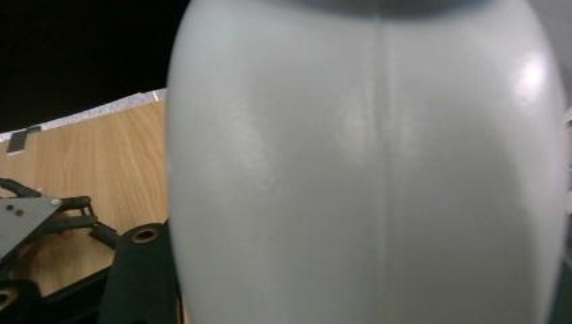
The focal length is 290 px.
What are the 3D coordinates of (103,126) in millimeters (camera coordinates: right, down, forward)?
(-298, -58, 476)

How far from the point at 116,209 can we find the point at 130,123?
170mm

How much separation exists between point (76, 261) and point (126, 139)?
7.69 inches

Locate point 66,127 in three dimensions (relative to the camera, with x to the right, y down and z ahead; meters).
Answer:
(-0.356, -0.055, 0.473)

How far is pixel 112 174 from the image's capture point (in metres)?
0.412

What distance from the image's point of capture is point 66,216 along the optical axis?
0.299 metres

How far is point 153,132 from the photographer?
470 millimetres

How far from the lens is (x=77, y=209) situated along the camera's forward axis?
0.342 meters

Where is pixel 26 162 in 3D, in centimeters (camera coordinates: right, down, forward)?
(-37.7, 0.1, 42.3)

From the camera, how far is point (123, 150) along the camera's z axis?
0.442 metres

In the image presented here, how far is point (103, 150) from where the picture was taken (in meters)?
0.441

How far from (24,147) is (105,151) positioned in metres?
0.124

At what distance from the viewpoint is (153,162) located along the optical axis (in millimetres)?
428

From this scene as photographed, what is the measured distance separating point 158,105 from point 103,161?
0.453ft

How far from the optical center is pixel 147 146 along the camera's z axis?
448 millimetres

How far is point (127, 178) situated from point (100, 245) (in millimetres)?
98

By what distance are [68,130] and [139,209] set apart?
21.9 cm

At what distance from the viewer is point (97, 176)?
40.9 centimetres
